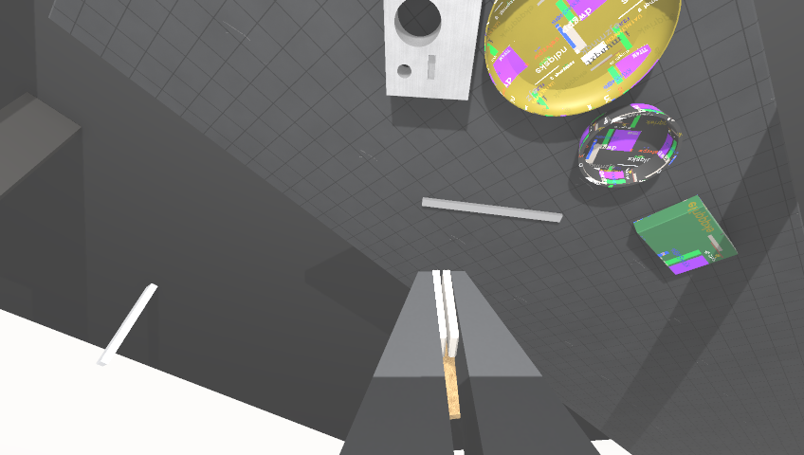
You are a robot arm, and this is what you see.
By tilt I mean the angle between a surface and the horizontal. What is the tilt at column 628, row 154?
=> 0 degrees.
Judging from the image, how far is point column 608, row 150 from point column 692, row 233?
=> 16.8 cm.
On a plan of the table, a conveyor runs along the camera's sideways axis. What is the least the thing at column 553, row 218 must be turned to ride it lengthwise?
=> 3 degrees.
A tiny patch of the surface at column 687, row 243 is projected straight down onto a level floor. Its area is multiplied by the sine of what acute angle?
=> 90 degrees.
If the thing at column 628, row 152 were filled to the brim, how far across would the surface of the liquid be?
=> 8.6 cm.
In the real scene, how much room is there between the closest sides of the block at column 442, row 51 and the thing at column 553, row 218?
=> 15.2 cm.
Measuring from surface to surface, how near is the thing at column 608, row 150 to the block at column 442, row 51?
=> 12.7 cm.
